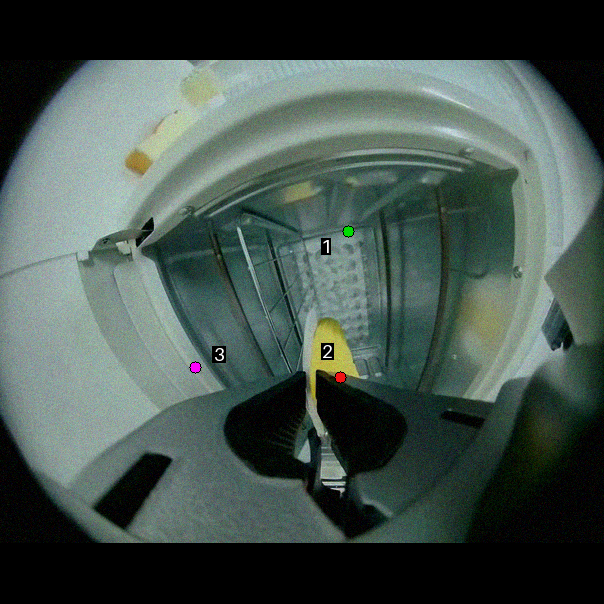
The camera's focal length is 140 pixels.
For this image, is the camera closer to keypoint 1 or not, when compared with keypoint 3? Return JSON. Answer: {"value": false}
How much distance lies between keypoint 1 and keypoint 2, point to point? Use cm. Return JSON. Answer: {"value_cm": 24.8}
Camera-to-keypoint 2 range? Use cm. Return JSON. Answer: {"value_cm": 8.7}
